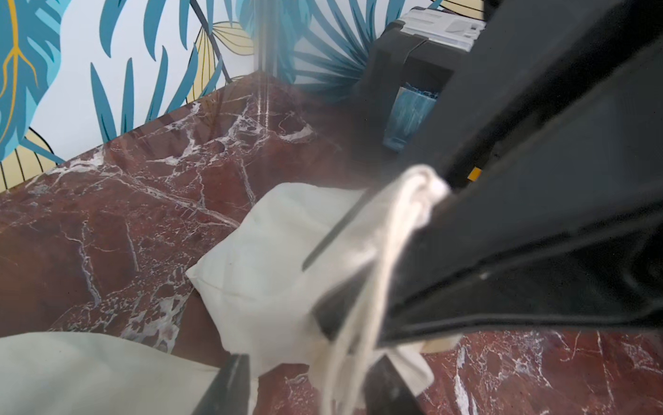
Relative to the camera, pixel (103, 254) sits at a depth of 31 cm.
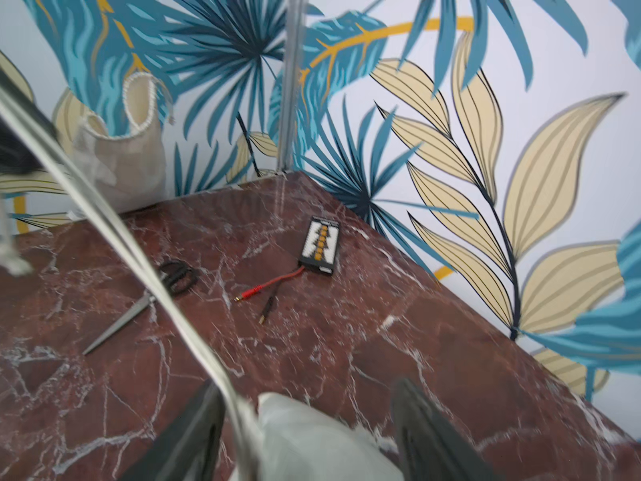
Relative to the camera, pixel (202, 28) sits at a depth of 51 cm.
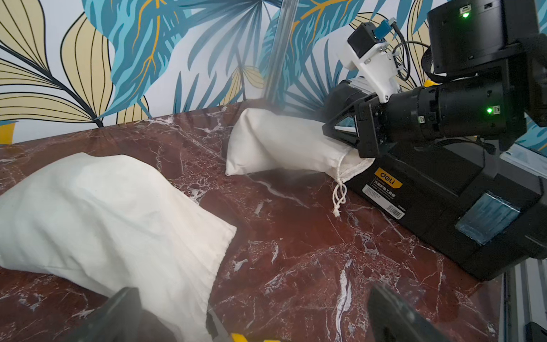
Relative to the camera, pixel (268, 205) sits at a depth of 45 cm.
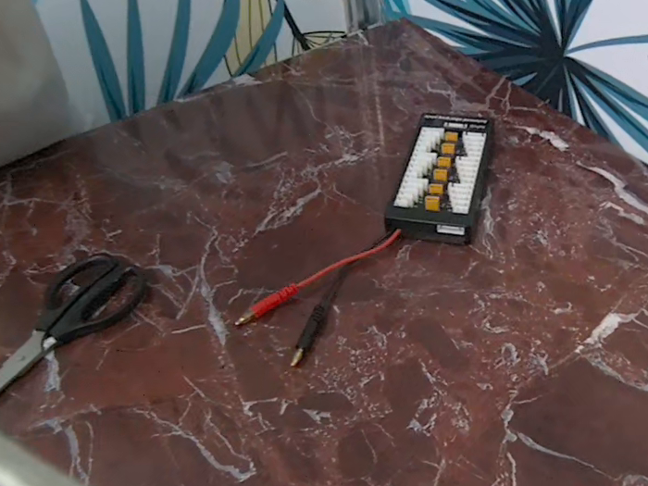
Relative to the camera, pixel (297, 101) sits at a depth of 65 cm.
